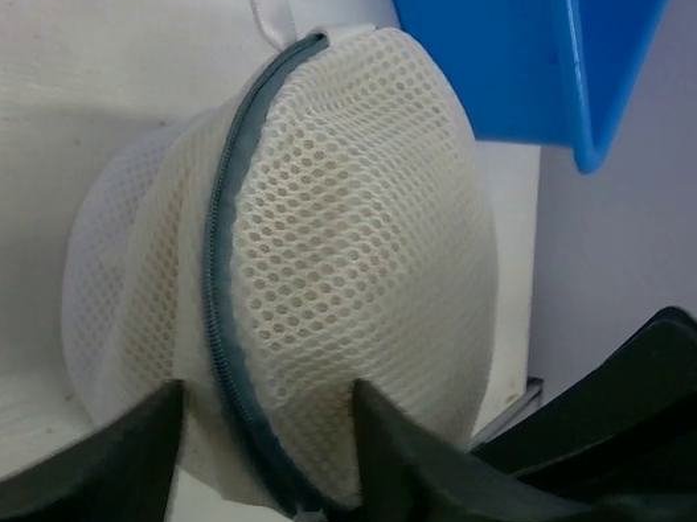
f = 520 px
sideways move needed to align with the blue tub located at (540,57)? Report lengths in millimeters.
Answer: right 161
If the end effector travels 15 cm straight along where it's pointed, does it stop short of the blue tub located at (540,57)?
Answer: Yep.
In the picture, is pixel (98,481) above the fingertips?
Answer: Nope.
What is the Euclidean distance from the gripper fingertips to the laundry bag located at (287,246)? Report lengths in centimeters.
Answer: 4.3
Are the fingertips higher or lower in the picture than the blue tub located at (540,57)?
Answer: Lower.
